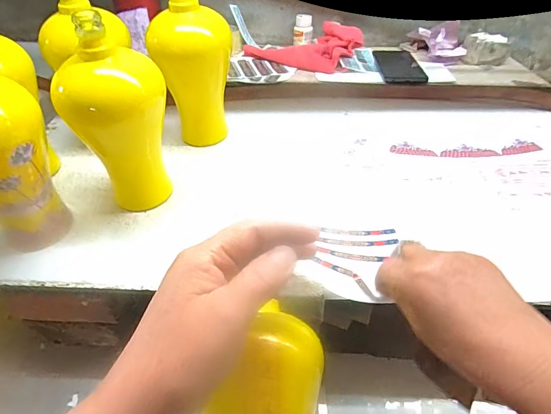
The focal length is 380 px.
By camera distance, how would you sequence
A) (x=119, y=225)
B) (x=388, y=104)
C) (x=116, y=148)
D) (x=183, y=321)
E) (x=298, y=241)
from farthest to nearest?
(x=388, y=104), (x=119, y=225), (x=116, y=148), (x=298, y=241), (x=183, y=321)

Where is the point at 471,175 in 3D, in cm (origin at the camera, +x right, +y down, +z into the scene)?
(25.0, -4.0, 48.7)

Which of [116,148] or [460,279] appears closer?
[460,279]

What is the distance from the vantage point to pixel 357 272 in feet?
1.244

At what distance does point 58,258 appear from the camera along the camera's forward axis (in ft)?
1.346

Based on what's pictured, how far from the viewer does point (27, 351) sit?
46.1 centimetres

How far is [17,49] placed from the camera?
430mm

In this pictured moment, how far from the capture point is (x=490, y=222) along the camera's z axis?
434mm

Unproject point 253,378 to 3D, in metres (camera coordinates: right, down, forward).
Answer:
(-0.015, 0.120, 0.267)

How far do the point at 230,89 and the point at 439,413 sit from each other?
53.8 cm

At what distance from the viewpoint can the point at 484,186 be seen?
47.2cm

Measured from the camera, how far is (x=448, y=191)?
1.553 feet

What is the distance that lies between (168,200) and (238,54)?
0.419 metres

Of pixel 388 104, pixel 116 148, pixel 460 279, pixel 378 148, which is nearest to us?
pixel 460 279

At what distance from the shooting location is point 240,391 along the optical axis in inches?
10.41

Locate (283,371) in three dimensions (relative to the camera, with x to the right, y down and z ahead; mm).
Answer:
(6, 118, 274)

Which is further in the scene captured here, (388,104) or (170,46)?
(388,104)

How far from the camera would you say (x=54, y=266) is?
1.324 ft

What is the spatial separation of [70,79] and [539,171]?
1.817 ft

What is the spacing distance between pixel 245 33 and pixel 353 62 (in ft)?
0.759

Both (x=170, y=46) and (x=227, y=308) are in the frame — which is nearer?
(x=227, y=308)

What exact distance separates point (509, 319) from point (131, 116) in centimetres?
36.7

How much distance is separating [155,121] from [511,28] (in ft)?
2.539
